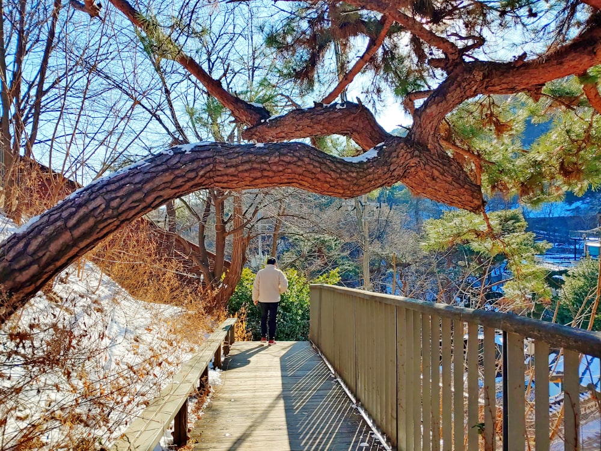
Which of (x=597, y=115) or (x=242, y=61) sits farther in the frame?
(x=242, y=61)

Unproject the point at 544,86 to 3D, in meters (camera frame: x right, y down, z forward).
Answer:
(2.55, -1.46, 4.52)

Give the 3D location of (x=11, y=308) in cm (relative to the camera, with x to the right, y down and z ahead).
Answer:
(-149, 43, 222)

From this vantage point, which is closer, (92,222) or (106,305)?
(92,222)

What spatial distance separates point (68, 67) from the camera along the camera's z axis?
466 centimetres

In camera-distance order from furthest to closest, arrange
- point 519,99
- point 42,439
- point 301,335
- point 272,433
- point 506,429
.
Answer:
point 301,335, point 519,99, point 272,433, point 42,439, point 506,429

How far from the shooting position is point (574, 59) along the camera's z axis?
3.48 m

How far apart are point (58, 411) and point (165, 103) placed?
22.2 feet

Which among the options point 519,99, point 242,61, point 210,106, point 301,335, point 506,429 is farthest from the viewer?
point 301,335

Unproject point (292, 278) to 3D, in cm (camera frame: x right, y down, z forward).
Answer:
(-23, 149, 1208)

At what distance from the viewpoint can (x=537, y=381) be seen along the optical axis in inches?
55.6

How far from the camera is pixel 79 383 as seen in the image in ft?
9.99

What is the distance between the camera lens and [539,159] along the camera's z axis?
486 centimetres

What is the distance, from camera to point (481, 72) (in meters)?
3.75

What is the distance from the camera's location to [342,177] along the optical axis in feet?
10.7

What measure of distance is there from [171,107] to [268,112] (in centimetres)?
495

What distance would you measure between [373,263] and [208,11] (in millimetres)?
21251

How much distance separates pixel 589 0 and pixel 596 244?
385 cm

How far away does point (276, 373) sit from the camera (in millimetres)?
5383

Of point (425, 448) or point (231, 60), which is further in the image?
point (231, 60)

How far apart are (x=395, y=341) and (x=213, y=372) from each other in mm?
2993

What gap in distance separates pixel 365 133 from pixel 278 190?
6.20 meters

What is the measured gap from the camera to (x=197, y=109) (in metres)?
7.96
